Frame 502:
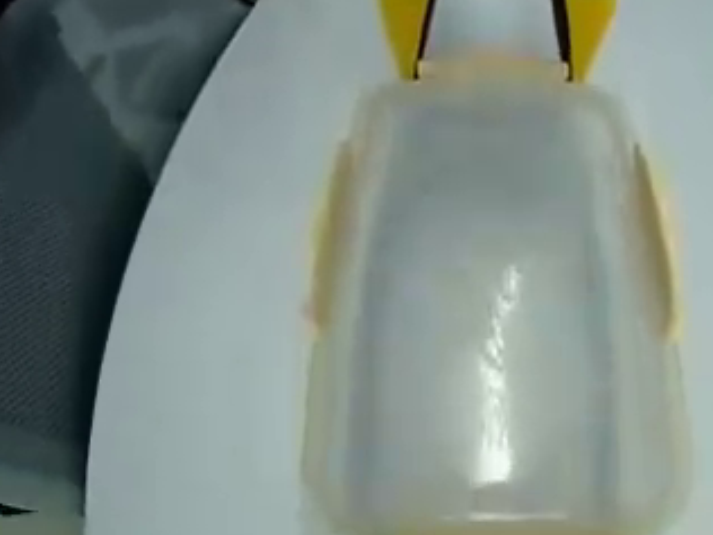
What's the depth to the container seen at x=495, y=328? 17.2 centimetres
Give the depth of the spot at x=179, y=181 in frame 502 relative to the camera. 30.6 centimetres
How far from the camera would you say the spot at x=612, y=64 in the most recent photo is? 27.7 centimetres
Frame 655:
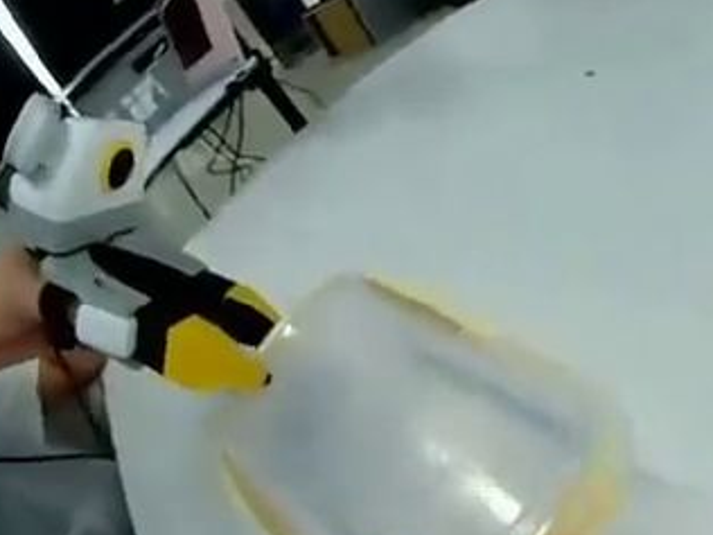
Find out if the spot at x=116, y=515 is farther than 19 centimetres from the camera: yes
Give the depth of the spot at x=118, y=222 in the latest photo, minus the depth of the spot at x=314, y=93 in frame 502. -6.5 centimetres
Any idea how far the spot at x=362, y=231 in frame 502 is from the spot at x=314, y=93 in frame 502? 14.7 centimetres
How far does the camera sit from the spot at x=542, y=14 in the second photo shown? 62.6 centimetres
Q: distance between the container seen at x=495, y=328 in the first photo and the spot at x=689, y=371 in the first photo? 9.8 centimetres
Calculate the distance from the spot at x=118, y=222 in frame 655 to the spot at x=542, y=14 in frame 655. 65.6 centimetres
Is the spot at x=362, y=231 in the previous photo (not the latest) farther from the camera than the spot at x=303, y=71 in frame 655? no
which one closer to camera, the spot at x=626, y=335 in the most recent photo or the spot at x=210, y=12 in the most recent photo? the spot at x=626, y=335 in the most recent photo
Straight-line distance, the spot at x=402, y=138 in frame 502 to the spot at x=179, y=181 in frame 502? 15.8 centimetres
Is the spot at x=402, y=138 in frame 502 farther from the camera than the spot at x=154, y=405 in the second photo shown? no
